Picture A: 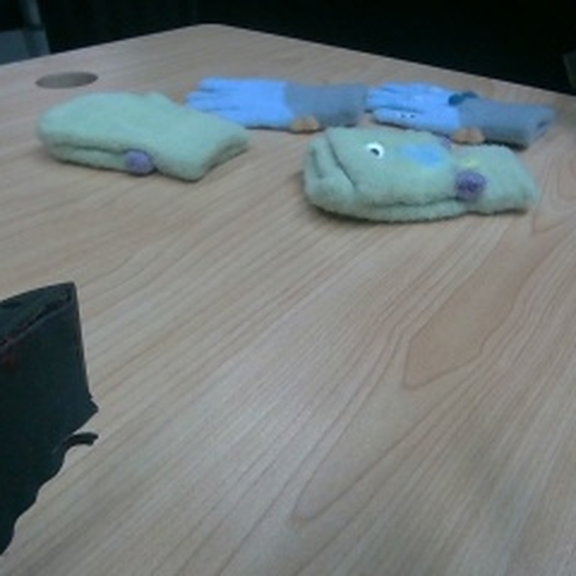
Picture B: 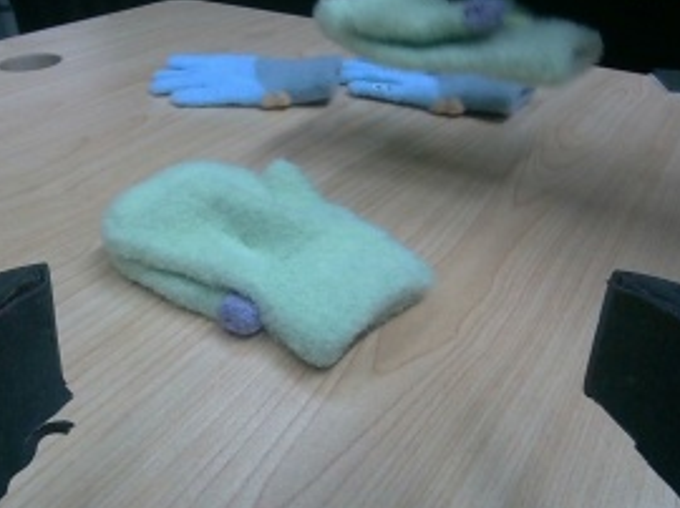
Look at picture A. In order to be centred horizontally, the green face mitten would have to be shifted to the left.
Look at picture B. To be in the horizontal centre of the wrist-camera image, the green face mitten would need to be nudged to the right.
